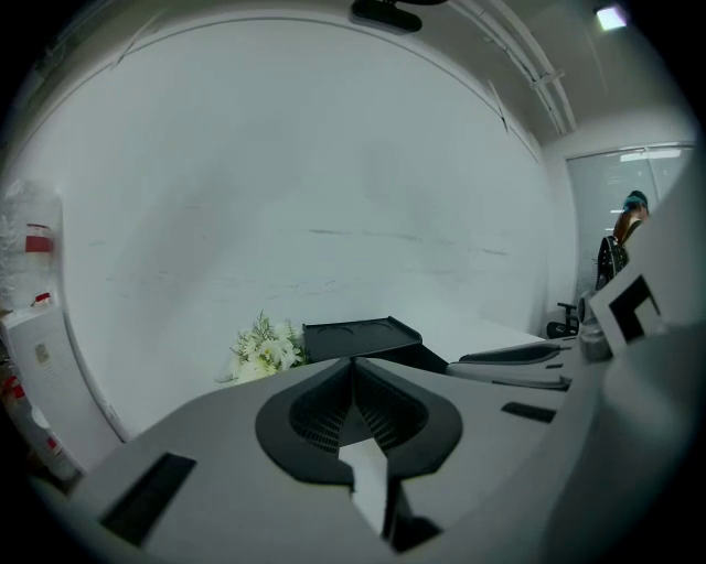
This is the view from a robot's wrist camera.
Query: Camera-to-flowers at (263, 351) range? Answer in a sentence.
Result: The range from the camera to the flowers at (263, 351) is 9.3 inches.
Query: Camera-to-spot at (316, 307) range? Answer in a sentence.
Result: The range from the camera to the spot at (316, 307) is 16.5 inches.
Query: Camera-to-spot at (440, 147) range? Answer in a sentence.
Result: The range from the camera to the spot at (440, 147) is 18.6 inches.
